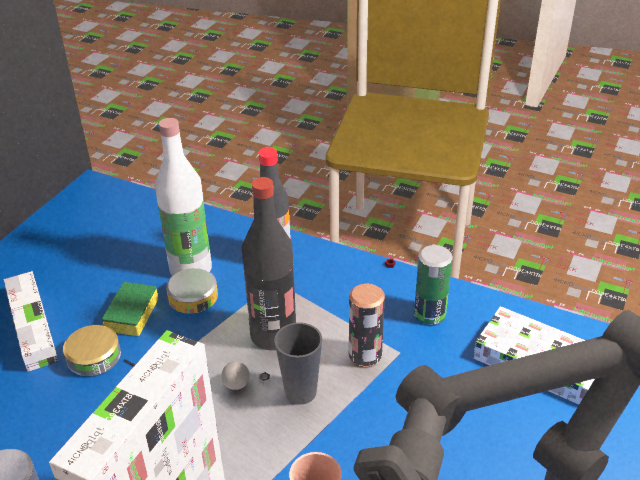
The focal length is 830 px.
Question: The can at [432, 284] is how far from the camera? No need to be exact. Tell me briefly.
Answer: Roughly 1.3 m.

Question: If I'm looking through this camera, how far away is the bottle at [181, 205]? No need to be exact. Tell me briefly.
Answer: 1.4 m, roughly.

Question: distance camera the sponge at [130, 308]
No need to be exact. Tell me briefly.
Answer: 1.4 m.

